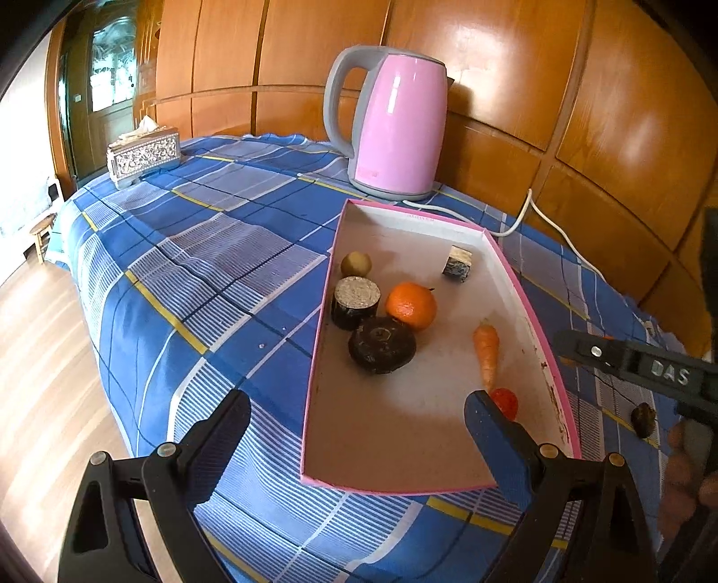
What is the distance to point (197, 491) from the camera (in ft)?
0.19

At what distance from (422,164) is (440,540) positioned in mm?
438

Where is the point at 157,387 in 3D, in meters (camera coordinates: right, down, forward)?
(-0.152, 0.057, 0.165)

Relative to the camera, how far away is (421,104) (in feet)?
0.96

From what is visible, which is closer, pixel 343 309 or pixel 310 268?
pixel 343 309

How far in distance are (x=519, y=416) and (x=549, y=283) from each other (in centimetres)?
25.3

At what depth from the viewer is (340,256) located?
0.26 meters

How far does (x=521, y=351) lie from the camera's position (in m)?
0.22

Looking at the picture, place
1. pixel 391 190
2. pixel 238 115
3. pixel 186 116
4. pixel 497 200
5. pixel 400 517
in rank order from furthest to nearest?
1. pixel 186 116
2. pixel 238 115
3. pixel 497 200
4. pixel 391 190
5. pixel 400 517

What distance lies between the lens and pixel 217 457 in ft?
0.25

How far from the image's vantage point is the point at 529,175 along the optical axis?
1.346ft

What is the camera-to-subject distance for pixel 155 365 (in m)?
0.17

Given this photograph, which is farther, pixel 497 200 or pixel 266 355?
pixel 497 200

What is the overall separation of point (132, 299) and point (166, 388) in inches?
4.14

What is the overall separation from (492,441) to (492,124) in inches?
21.67

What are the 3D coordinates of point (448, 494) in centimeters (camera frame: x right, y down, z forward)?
(5.6, 11.0, 13.4)

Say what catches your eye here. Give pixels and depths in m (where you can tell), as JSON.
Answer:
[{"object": "dark cylinder", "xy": [355, 302], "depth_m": 0.194}, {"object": "tray", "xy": [516, 334], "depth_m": 0.230}, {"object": "red fruit", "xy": [504, 401]}, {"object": "cut block", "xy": [457, 264], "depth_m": 0.255}, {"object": "carrot", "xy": [486, 347], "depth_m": 0.198}, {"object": "dark round fruit", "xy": [382, 343], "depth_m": 0.176}]

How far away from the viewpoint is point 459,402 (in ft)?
0.58
